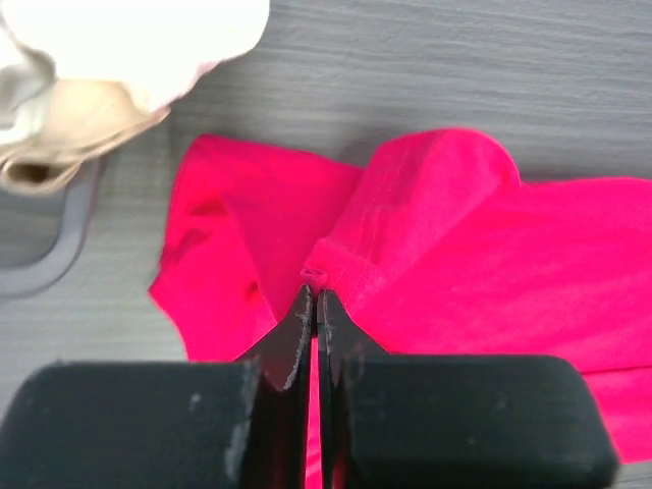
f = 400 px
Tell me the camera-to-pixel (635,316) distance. 37.8 cm, roughly.
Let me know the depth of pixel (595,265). Roughly 35.9 cm from the viewpoint.
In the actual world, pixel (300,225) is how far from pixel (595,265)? approx 27.5 cm
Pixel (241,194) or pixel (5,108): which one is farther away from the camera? Looks like pixel (241,194).
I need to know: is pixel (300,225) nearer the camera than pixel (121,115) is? No
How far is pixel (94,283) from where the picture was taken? 29.3 cm, roughly.
